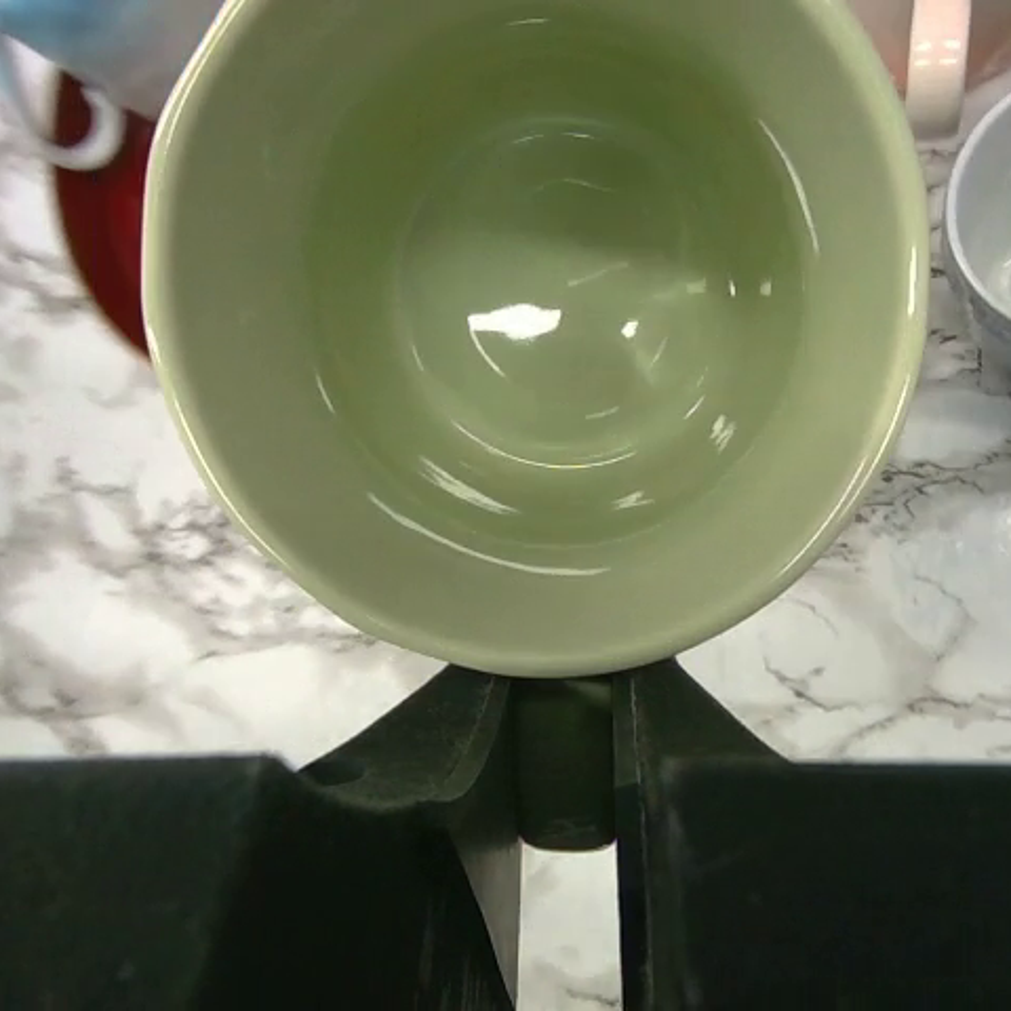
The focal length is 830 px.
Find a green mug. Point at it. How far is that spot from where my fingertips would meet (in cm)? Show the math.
Where the fingertips would meet: pixel (574, 619), depth ≈ 14.9 cm
Green mug: pixel (533, 295), depth ≈ 14.5 cm
Forward = object depth - fingertip depth = 14.5 - 14.9 = -0.4 cm
Right of the fingertips ≈ -0.7 cm
Down from the fingertips ≈ -5.7 cm
Distance = √(forward² + right² + down²) = √((-0.4)² + (-0.7)² + (-5.7)²) = 5.8 cm
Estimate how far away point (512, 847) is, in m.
0.101
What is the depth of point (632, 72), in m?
0.117
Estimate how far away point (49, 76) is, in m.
0.455
